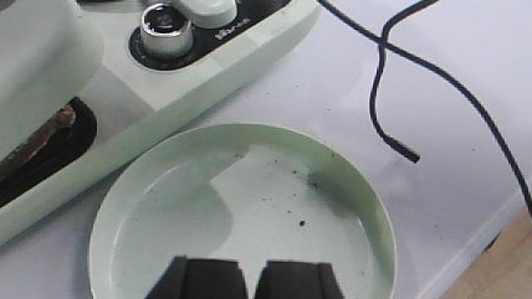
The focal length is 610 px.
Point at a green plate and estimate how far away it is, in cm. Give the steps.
Pixel: (247, 194)
Edges: (95, 224), (392, 232)
Size in the image = sqrt((392 - 95)^2 + (232 - 224)^2) = 297 px
Physical size ≈ 18.2 cm
Distance = focal length * physical size / size in the image = 610 * 18.2 / 297 = 37.4 cm
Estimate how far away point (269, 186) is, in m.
0.410
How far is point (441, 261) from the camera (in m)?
0.389
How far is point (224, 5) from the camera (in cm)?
37.2
